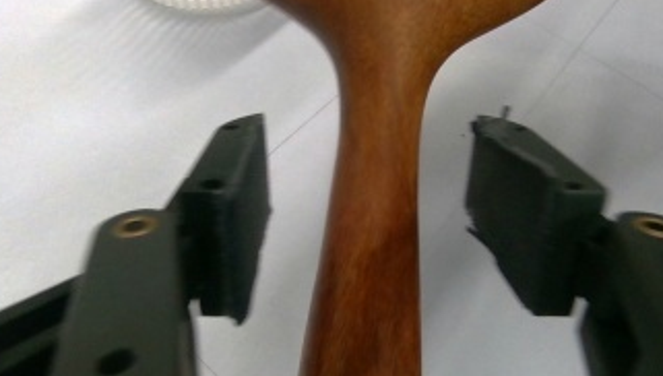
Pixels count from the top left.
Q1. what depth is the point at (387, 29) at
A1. about 9.1 cm

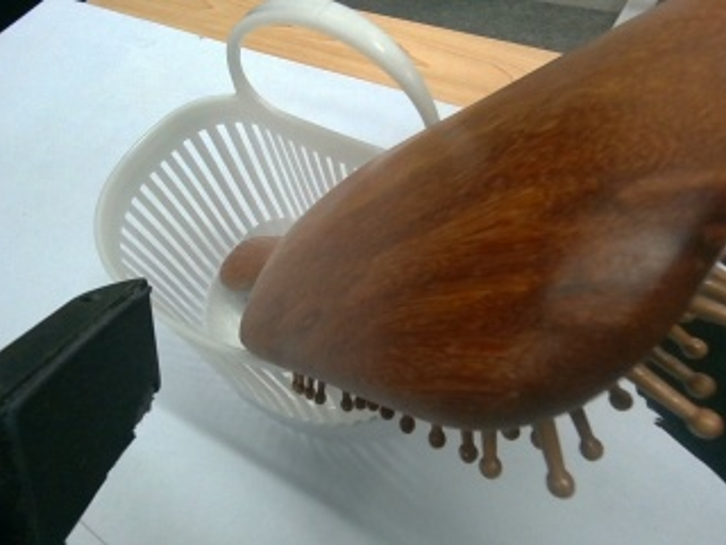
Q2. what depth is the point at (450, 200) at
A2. about 7.2 cm

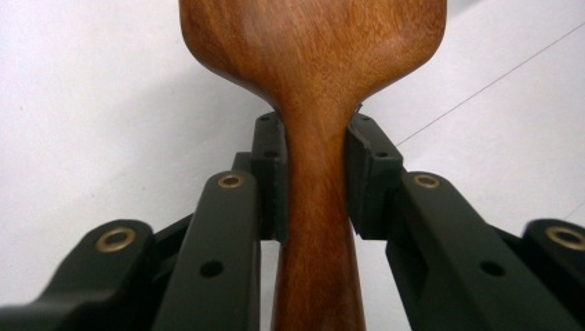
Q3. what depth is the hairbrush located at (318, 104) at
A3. about 8.4 cm

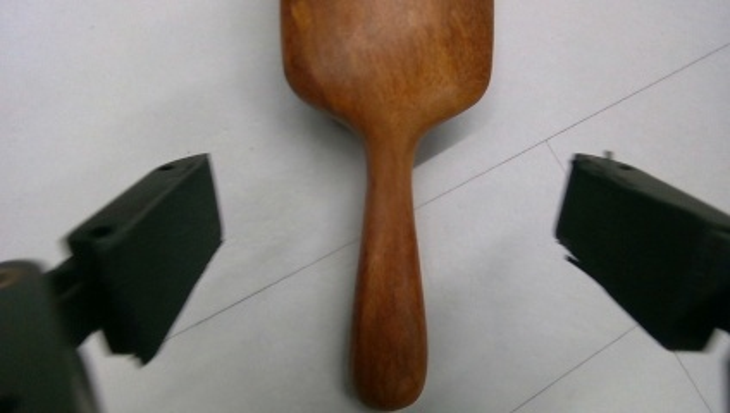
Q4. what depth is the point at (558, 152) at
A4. about 17.7 cm

